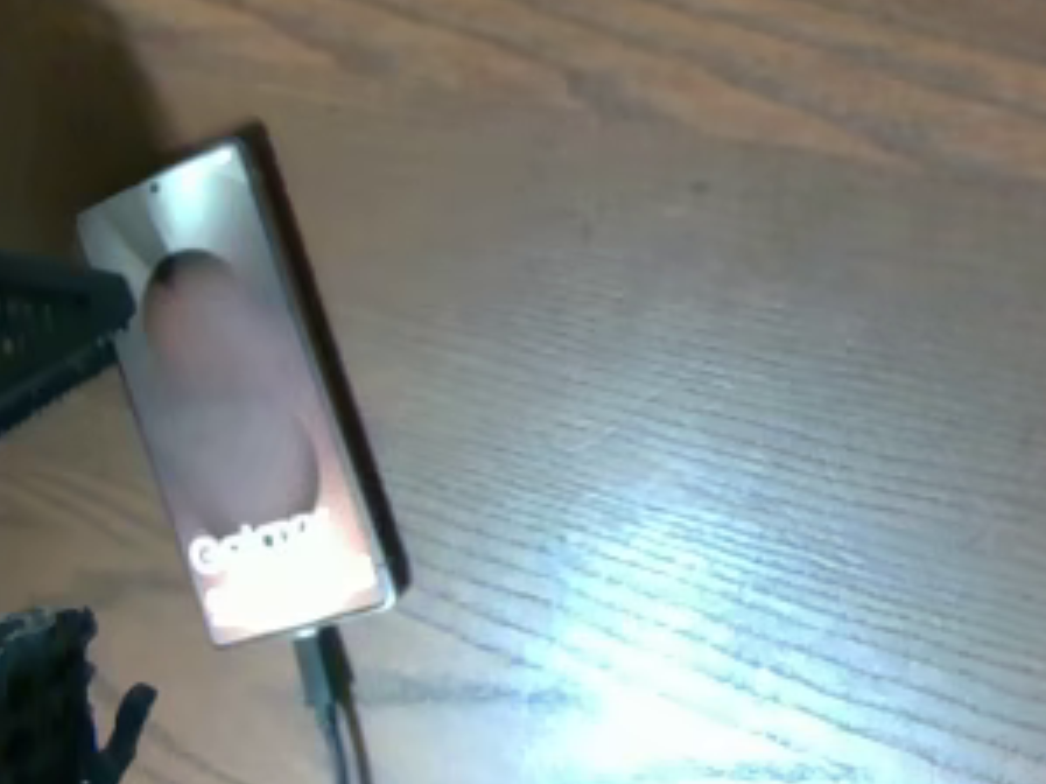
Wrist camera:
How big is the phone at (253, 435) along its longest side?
approx. 159 mm

